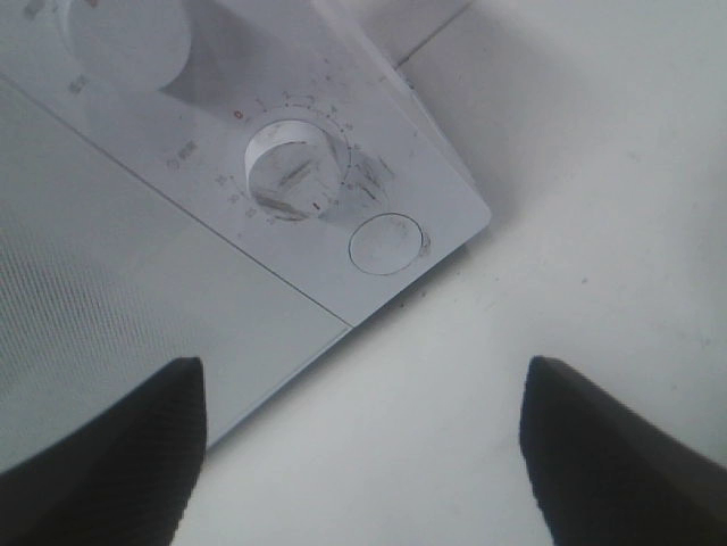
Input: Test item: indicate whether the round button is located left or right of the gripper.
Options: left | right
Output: right
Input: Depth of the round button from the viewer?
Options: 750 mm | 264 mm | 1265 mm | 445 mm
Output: 264 mm
